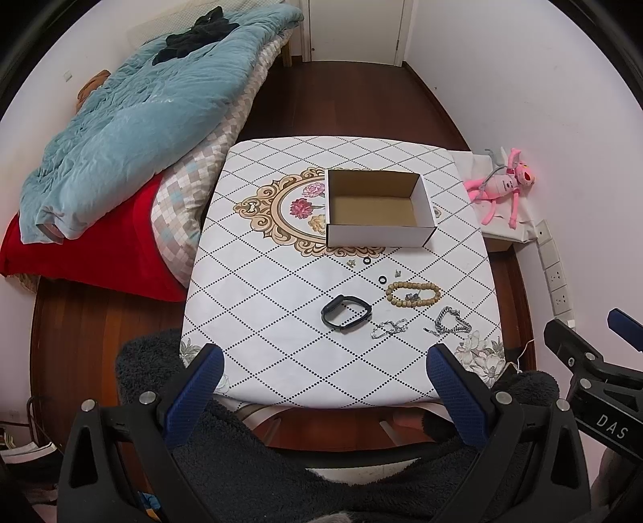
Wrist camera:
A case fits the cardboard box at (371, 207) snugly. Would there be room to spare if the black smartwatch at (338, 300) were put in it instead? yes
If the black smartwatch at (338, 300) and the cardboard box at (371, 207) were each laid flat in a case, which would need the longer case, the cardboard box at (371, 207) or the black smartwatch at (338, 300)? the cardboard box
